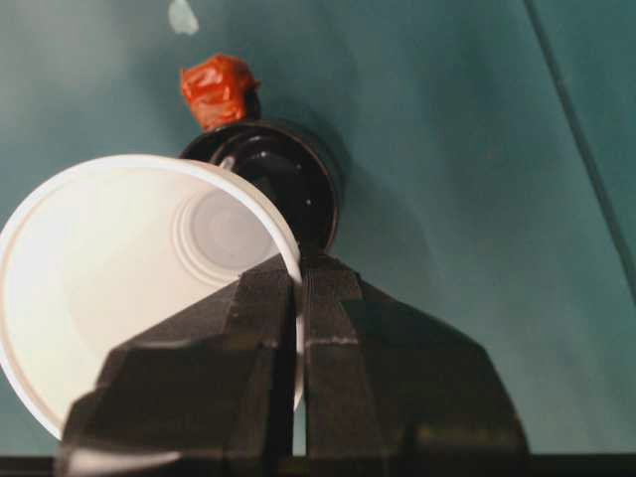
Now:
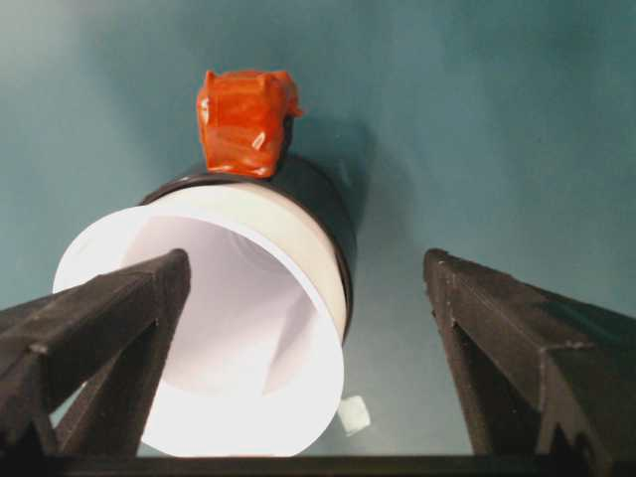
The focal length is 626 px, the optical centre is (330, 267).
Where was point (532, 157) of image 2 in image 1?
[457, 138]
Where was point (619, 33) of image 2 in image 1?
[513, 45]
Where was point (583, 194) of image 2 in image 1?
[498, 164]
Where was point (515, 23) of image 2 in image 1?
[438, 41]
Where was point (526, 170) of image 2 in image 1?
[454, 148]
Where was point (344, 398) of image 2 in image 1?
hidden
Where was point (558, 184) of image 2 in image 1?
[479, 157]
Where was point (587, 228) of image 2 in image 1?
[504, 190]
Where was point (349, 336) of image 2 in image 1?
hidden
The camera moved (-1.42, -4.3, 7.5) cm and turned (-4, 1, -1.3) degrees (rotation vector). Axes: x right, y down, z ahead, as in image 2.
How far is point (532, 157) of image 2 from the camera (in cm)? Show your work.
In image 1: (457, 138)
Lens distortion: small
Corrected for the turn = (457, 138) rotated by (4, -1, 1.3) degrees = (451, 95)
Disparity in x = 451 − 532 = -81 px
Pixels from centre = 451 − 330 = 121 px
Depth = (focal length × move right − pixels from centre × move ahead) ÷ disparity = (626 × (-1.42) − 121 × 7.5) ÷ (-81) = (-888.92 − 907.5) ÷ (-81) = -1796.42 ÷ (-81) = 22.2 cm
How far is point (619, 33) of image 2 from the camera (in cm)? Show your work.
In image 1: (513, 45)
Lens distortion: small
Corrected for the turn = (513, 45) rotated by (4, -1, 1.3) degrees = (512, 0)
Disparity in x = 512 − 619 = -107 px
Pixels from centre = 512 − 330 = 182 px
Depth = (focal length × move right − pixels from centre × move ahead) ÷ disparity = (626 × (-1.42) − 182 × 7.5) ÷ (-107) = (-888.92 − 1365) ÷ (-107) = -2253.92 ÷ (-107) = 21.1 cm
